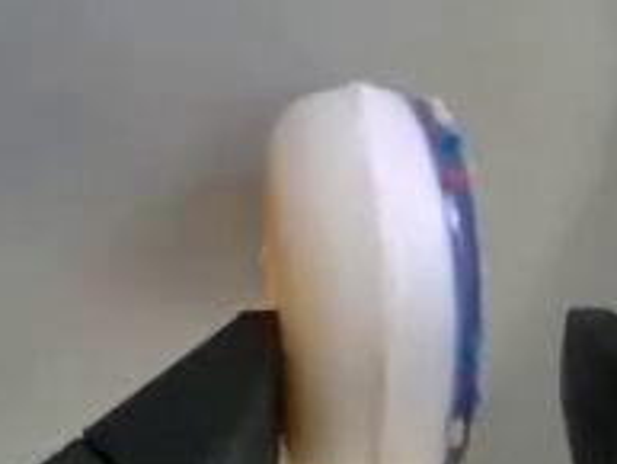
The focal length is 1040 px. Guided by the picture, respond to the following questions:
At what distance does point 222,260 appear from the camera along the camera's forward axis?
0.137 m

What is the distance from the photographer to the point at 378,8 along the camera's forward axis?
135 mm

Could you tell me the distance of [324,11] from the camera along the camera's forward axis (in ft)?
0.426

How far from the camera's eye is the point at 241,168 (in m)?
0.133

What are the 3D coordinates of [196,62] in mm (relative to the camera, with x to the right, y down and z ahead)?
(-13, -20, 123)

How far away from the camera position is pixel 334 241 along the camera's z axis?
0.103 metres

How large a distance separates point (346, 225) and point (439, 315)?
13mm

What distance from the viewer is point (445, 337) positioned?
0.104 m

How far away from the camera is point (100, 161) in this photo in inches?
4.75

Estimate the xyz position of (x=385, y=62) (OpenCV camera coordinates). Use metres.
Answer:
(0.010, -0.023, 0.139)

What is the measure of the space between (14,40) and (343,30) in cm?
4.4

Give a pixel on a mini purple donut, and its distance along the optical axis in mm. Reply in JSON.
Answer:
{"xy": [378, 334], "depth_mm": 101}

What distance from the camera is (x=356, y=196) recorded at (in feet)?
0.341
